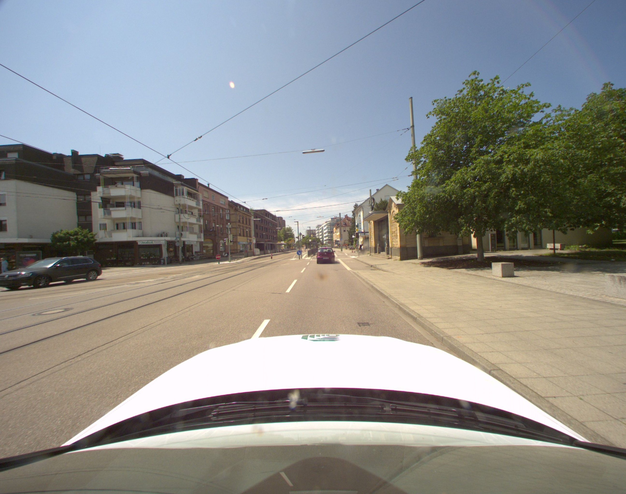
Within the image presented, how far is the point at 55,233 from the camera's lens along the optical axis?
2884 cm

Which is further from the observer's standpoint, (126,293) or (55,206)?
(55,206)

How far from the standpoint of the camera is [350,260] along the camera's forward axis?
23.0m

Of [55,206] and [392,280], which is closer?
[392,280]

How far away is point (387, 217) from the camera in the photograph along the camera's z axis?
2274 centimetres

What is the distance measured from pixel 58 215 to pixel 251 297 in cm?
3791

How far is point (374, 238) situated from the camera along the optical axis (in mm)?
27741

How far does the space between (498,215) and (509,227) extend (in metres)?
0.75

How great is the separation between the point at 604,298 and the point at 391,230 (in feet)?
52.8

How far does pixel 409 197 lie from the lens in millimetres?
12500

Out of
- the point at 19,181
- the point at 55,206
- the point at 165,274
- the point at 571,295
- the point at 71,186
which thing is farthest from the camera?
the point at 71,186

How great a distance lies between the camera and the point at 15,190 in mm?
25367

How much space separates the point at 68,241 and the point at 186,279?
80.6ft

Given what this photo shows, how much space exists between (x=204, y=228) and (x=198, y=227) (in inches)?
96.9

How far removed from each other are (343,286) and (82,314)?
24.6ft

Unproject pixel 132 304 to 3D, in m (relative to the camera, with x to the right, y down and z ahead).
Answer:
(-5.42, 1.72, 6.88)

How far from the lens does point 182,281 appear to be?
39.4 feet

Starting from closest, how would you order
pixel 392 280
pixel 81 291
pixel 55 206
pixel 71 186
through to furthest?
pixel 392 280 < pixel 81 291 < pixel 55 206 < pixel 71 186

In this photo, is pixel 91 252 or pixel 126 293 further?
pixel 91 252

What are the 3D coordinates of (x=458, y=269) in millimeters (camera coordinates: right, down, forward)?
(6443, 1094, 10710)

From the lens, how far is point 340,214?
56.3m

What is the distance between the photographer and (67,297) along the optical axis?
8885 mm

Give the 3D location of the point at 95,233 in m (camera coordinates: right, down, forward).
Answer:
(-26.21, -1.43, 27.65)
